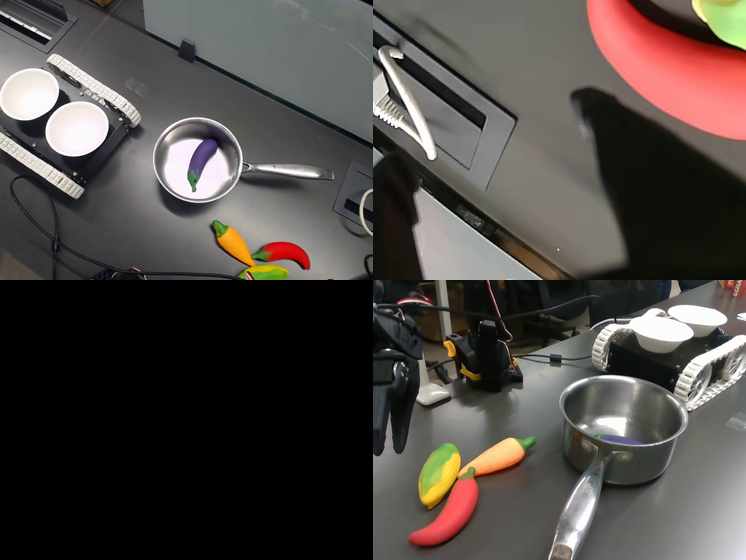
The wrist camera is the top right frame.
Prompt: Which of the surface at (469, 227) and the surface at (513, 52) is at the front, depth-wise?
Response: surface at (513, 52)

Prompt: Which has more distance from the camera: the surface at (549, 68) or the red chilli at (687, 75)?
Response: surface at (549, 68)

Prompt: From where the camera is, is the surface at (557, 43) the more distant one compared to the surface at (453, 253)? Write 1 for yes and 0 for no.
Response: 0

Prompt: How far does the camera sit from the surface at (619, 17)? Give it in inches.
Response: 8.9

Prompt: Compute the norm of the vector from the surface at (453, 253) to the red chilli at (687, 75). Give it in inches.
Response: 16.3

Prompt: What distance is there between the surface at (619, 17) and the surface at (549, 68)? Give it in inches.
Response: 3.7

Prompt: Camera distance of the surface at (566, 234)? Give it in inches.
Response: 19.0

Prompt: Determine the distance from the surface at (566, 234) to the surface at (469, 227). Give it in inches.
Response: 5.6

